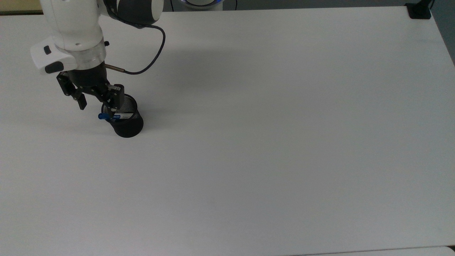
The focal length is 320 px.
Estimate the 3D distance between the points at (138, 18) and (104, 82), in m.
0.173
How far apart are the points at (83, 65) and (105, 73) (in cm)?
7.6
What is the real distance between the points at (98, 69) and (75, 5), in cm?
15.5
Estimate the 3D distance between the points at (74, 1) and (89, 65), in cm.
13.4
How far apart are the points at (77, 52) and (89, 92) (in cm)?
15.2
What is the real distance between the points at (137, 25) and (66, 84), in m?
0.237
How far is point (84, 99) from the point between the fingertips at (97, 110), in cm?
3.8
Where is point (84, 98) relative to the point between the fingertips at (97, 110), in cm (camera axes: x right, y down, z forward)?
-2.7, -2.7, -1.0
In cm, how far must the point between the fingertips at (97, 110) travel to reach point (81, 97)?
4.7
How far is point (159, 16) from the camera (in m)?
0.608
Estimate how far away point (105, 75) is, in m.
0.671
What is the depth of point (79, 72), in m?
0.618
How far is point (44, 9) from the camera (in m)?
0.512
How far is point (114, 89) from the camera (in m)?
0.687
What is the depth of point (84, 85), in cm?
64.8
